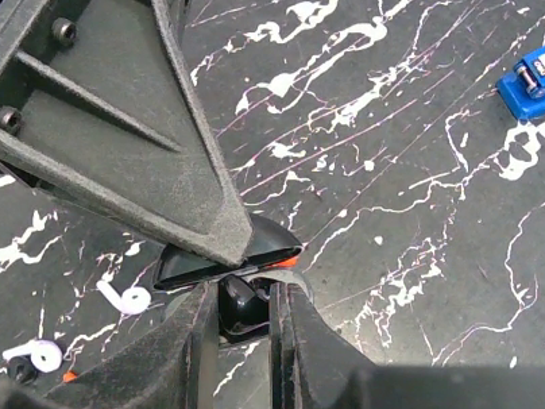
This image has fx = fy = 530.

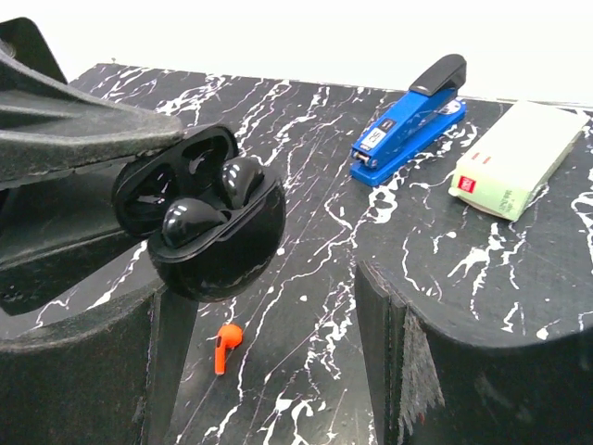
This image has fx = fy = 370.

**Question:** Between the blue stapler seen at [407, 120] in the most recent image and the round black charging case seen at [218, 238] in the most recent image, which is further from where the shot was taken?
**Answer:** The blue stapler.

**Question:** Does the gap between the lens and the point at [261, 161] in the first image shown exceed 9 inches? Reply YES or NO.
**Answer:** YES

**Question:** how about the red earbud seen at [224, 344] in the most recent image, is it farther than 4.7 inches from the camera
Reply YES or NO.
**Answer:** YES

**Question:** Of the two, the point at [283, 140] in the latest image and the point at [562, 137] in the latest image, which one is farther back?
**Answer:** the point at [283, 140] in the latest image

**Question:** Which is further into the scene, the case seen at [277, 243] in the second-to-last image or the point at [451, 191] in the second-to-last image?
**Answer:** The point at [451, 191] in the second-to-last image is farther.

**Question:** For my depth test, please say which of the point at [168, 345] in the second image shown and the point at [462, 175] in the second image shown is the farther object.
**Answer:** That would be the point at [462, 175] in the second image shown.

